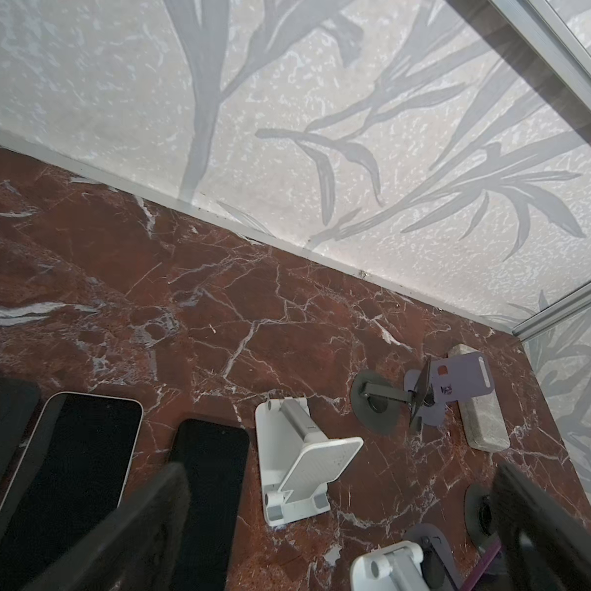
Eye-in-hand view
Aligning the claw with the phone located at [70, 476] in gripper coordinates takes 206 mm left and 144 mm down.
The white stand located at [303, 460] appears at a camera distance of 277 mm.
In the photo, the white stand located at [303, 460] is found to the left of the gripper.
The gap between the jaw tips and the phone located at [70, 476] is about 272 mm.
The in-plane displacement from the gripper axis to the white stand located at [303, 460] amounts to 30 mm left and 154 mm down.
